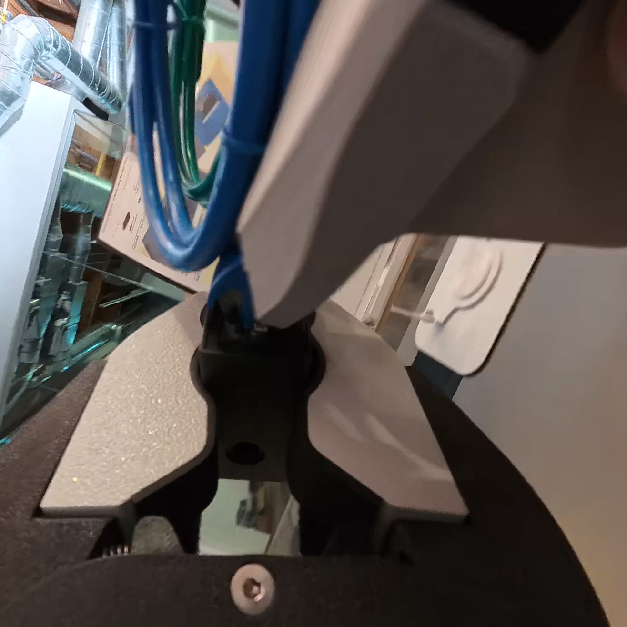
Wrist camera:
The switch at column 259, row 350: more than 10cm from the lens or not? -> no
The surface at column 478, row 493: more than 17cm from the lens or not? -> no
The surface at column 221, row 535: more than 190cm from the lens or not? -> yes
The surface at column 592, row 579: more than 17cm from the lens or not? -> yes
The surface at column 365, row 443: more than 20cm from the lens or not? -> no
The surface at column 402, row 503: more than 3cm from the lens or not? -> yes
